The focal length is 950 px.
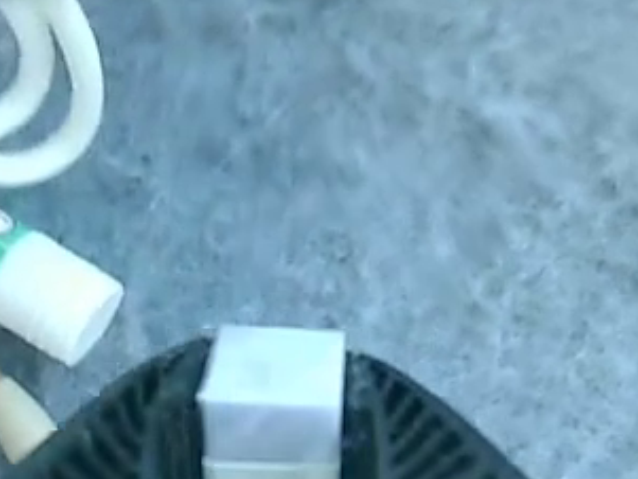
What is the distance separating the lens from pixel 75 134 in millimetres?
181

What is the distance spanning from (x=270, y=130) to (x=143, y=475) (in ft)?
0.405

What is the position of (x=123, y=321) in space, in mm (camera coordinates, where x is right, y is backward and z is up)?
(-43, -210, -18)

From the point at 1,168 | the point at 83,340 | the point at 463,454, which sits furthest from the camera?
the point at 83,340

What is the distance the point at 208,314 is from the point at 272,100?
0.166ft

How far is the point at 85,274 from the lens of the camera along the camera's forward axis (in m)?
0.197

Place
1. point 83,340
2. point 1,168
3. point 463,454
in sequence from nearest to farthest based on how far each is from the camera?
point 463,454 < point 1,168 < point 83,340

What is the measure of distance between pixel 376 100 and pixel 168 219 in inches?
2.14

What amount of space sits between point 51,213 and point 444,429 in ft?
0.423

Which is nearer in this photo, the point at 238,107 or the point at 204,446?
the point at 204,446

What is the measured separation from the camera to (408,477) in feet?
0.340

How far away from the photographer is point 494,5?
220 mm

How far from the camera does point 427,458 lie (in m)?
0.106

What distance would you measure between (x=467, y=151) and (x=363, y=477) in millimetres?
115

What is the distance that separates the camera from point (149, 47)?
0.219 meters

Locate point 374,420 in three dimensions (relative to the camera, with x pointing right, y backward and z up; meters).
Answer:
(0.007, -0.115, -0.022)

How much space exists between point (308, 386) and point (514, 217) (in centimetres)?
10.8

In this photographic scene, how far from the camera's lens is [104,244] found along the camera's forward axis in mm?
212

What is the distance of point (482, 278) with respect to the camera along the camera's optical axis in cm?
21.1

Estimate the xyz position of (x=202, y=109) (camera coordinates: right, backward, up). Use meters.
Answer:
(-0.027, -0.217, 0.030)

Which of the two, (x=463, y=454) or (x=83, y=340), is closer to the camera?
(x=463, y=454)

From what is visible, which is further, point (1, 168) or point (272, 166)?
point (272, 166)

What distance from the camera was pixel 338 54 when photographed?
0.219 meters
